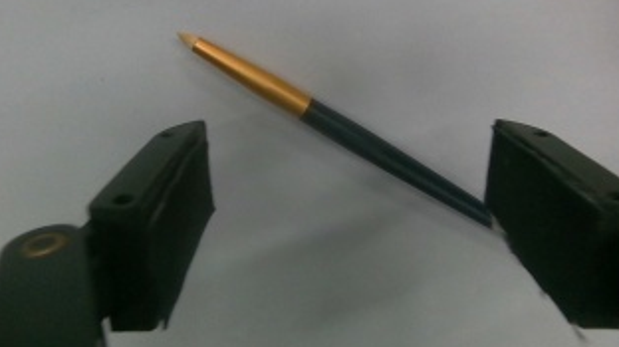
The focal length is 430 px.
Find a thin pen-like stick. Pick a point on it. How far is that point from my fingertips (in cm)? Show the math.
Where the fingertips would meet: pixel (344, 150), depth ≈ 11.4 cm
Thin pen-like stick: pixel (346, 133), depth ≈ 12.6 cm
Ahead = object depth − fingertip depth = 12.6 − 11.4 = 1.2 cm
Right of the fingertips ≈ 0.1 cm
Down from the fingertips ≈ -0.4 cm
Distance = √(ahead² + right² + down²) = √(1.2² + 0.1² + (-0.4)²) = 1.3 cm
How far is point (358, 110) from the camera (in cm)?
13.0
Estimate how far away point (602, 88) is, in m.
0.145
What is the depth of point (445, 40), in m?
0.132
